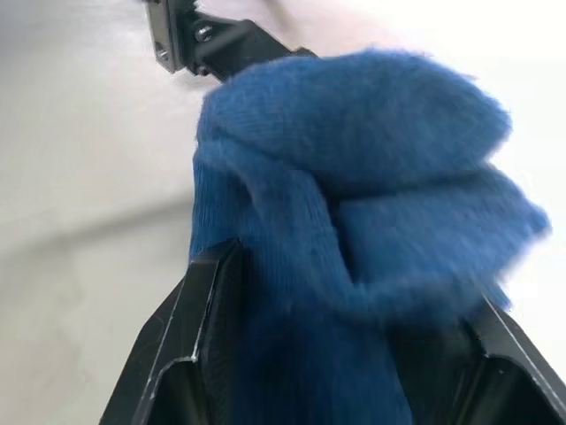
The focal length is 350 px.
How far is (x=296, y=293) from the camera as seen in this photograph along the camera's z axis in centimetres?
7.9

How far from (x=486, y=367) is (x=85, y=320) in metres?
0.107

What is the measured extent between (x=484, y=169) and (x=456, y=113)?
1.2 centimetres

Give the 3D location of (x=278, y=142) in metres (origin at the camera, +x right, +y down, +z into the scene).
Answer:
(0.000, -0.014, 0.072)

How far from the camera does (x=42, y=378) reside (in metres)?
0.099

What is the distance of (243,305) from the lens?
0.291 feet

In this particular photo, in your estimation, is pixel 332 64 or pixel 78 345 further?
pixel 78 345

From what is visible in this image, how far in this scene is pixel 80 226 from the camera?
0.388 feet

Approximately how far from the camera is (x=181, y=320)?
0.211 ft

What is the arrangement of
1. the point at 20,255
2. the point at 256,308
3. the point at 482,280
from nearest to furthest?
the point at 482,280, the point at 256,308, the point at 20,255

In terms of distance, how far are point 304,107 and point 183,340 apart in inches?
1.90

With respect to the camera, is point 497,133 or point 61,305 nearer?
point 497,133

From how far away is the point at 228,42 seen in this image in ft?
0.396

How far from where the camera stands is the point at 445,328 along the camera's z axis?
0.202 ft

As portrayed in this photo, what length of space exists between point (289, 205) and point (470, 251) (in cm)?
3.5

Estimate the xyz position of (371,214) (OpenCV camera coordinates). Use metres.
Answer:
(0.018, 0.000, 0.069)

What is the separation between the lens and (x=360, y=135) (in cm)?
6.6
